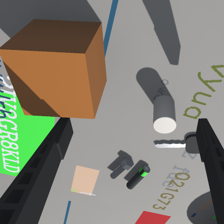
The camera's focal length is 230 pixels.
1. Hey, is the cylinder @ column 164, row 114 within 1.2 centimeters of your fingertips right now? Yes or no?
no
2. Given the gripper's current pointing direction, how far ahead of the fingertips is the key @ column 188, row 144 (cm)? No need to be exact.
4
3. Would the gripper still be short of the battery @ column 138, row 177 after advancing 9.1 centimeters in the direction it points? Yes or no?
no
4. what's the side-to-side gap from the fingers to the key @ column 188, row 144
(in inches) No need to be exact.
2 right
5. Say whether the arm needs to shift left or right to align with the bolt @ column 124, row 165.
left
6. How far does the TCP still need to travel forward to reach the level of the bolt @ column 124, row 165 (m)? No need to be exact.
0.03
